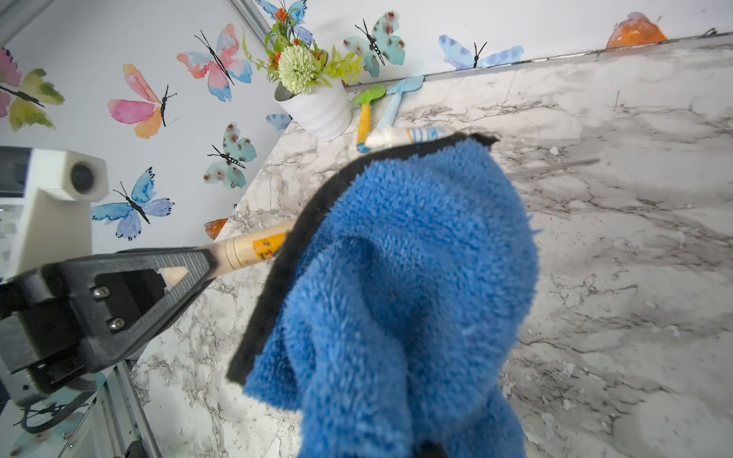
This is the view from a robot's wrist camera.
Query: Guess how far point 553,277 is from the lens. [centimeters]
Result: 25.0 cm or so.
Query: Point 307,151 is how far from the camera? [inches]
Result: About 22.1 in from the camera.
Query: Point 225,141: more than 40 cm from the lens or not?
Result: yes
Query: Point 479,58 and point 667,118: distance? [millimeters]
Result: Looks like 275 mm.
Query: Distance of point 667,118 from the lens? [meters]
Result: It's about 0.266 m away.
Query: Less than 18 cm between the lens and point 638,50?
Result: no
